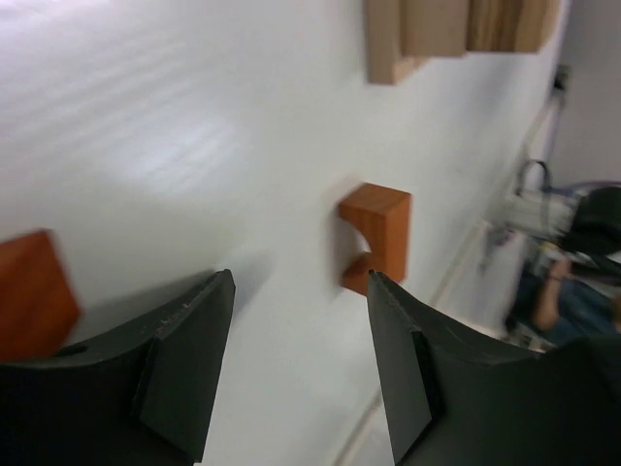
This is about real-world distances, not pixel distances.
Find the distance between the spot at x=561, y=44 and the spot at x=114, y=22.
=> About 945 mm
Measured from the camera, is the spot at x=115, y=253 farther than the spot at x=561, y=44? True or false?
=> False
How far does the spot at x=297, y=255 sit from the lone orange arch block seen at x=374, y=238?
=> About 45 mm
